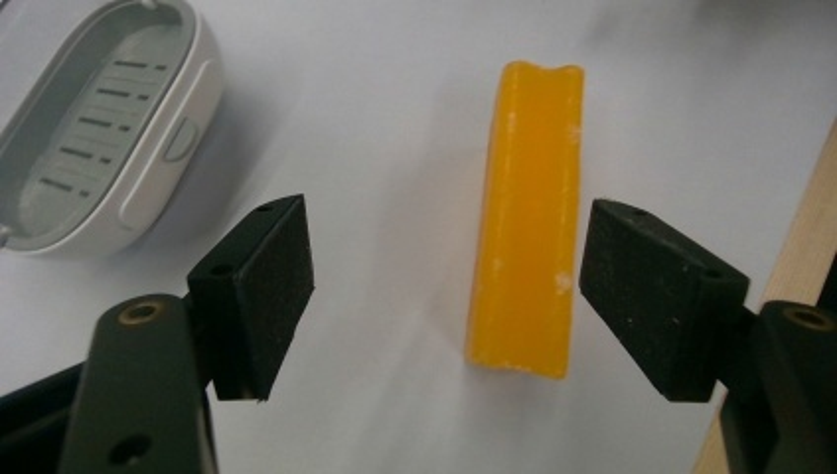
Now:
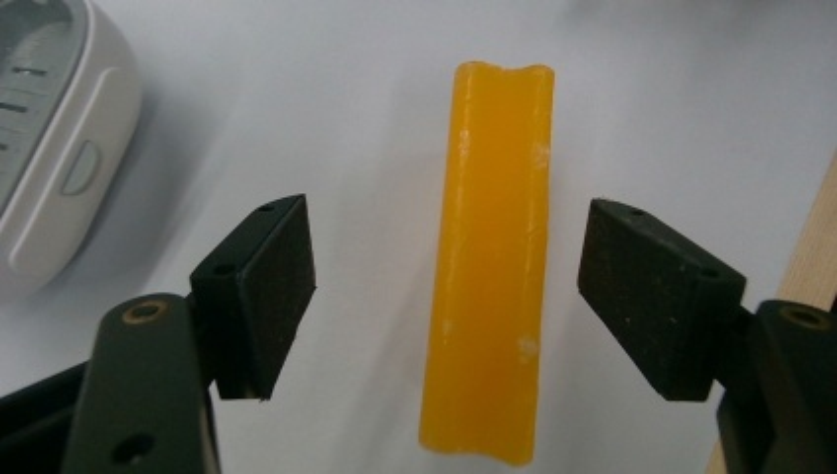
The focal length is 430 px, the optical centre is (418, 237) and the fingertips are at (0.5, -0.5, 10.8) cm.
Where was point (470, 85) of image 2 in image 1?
[516, 79]
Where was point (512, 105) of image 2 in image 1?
[550, 95]
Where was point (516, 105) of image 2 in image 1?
[553, 95]
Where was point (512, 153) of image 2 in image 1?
[550, 132]
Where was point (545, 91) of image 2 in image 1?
[577, 85]
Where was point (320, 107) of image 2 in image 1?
[372, 105]
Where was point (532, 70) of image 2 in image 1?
[566, 69]
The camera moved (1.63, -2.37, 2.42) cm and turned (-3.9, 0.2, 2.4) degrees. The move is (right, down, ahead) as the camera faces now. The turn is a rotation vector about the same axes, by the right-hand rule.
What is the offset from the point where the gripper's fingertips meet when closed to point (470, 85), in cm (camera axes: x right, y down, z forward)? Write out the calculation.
Same point in image 1: (516, 79)
Lens distortion: small
With the camera's turn undone = (516, 79) rotated by (3.9, -0.2, -2.4) degrees = (510, 41)
Disparity in y = 41 − 85 = -44 px
Pixels from centre = 41 − 237 = -196 px
Depth = (focal length × move down − pixels from centre × move ahead) / disparity = (430 × (-2.37) − (-196) × 2.42) / (-44) = (-1019.1 − (-474.32)) / (-44) = -544.78 / (-44) = 12.4 cm
Right of the camera = (x − centre x) × depth / focal length = (470 − 418) × 12.4 / 430 = 1.5 cm
Down from the camera = (y − centre y) × depth / focal length = (85 − 237) × 12.4 / 430 = -4.4 cm
Offset = (right, down, depth) − fingertips = (1.5, -4.4, 12.4) − (0.5, -0.5, 10.8) = (1.0, -3.9, 1.6) cm
Between the fingers? no
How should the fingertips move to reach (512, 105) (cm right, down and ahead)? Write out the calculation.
Same point in image 1: (550, 95)
Lens distortion: small
With the camera's turn undone = (550, 95) rotated by (3.9, -0.2, -2.4) degrees = (545, 56)
Disparity in y = 56 − 105 = -49 px
Pixels from centre = 56 − 237 = -181 px
Depth = (focal length × move down − pixels from centre × move ahead) / disparity = (430 × (-2.37) − (-181) × 2.42) / (-49) = (-1019.1 − (-438.02)) / (-49) = -581.08 / (-49) = 11.9 cm
Right of the camera = (x − centre x) × depth / focal length = (512 − 418) × 11.9 / 430 = 2.6 cm
Down from the camera = (y − centre y) × depth / focal length = (105 − 237) × 11.9 / 430 = -3.7 cm
Offset = (right, down, depth) − fingertips = (2.6, -3.7, 11.9) − (0.5, -0.5, 10.8) = (2.1, -3.2, 1.1) cm
Between the fingers? no
